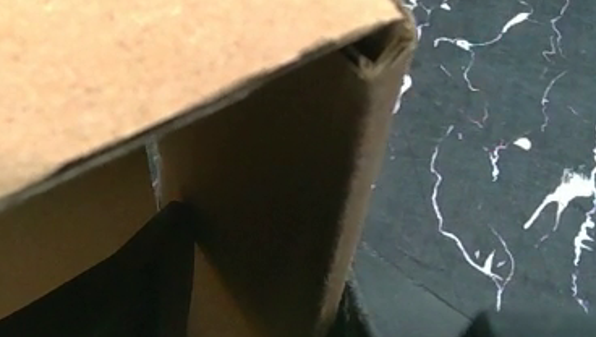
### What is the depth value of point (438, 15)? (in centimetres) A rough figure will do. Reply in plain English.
Looking through the camera, point (438, 15) is about 32 cm away.

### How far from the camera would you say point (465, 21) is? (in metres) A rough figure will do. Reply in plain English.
The depth of point (465, 21) is 0.32 m.

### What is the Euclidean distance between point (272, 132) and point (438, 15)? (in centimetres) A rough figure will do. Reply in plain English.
Point (272, 132) and point (438, 15) sit about 24 cm from each other.

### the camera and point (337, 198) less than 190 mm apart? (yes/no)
Yes

